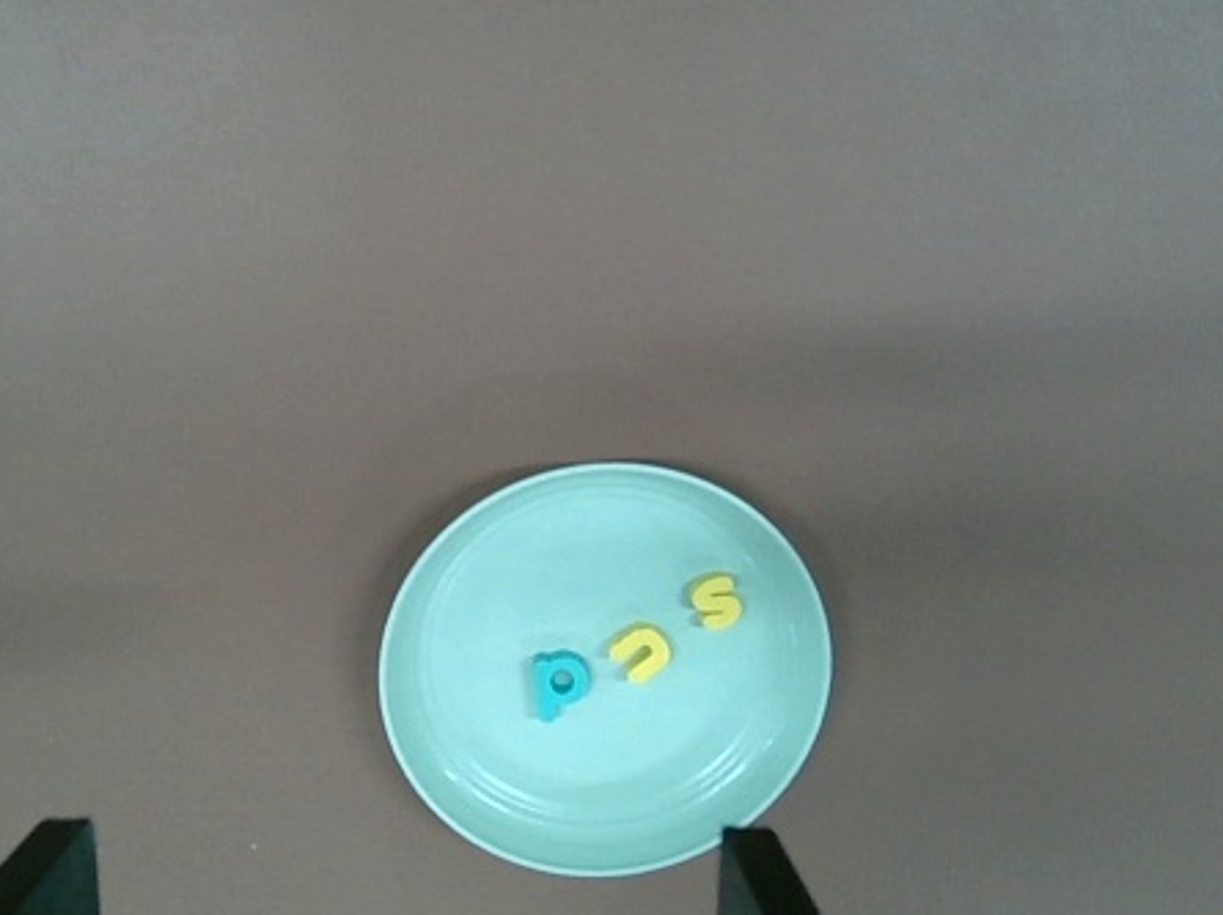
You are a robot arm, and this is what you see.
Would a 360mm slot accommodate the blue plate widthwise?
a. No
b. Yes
b
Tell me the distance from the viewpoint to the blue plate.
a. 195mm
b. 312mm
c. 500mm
c
